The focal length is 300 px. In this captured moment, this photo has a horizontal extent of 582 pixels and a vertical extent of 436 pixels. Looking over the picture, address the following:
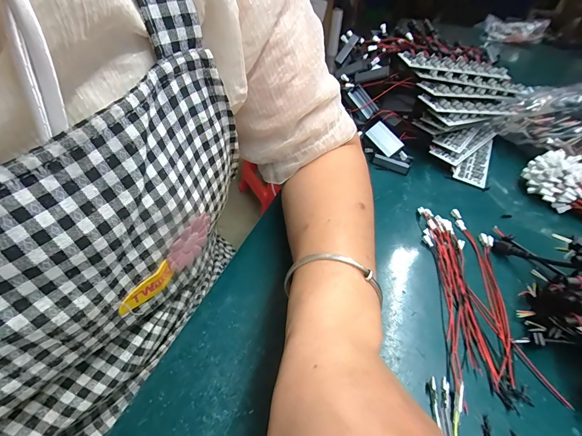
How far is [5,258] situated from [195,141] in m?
0.10

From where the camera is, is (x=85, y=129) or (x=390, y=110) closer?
(x=85, y=129)

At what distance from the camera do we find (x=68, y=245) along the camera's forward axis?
12.4 centimetres

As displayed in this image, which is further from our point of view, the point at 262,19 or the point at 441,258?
the point at 441,258

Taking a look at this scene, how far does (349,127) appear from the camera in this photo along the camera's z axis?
27.6cm

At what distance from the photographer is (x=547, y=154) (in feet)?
1.29

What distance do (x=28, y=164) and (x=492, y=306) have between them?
32.7cm

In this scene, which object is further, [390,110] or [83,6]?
[390,110]

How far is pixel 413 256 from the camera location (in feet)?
1.00

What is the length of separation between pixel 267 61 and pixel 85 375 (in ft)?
0.73

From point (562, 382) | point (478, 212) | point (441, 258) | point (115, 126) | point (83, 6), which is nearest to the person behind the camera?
point (83, 6)

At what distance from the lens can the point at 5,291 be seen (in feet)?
0.38

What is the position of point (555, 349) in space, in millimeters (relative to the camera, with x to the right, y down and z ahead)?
(202, 100, 229)

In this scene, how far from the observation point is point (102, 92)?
0.14m

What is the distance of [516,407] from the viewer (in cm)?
20.3

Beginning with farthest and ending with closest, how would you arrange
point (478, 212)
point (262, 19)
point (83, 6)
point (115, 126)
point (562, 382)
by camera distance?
1. point (478, 212)
2. point (562, 382)
3. point (262, 19)
4. point (115, 126)
5. point (83, 6)

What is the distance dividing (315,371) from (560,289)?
0.22 meters

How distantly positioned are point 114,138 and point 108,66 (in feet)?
0.12

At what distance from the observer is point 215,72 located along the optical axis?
0.564 ft

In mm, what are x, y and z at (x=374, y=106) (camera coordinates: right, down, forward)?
(126, -169, 454)

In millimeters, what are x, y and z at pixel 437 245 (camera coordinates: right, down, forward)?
(151, 29, 309)

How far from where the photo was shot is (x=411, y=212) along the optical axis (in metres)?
0.35

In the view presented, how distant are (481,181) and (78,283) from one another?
1.487ft
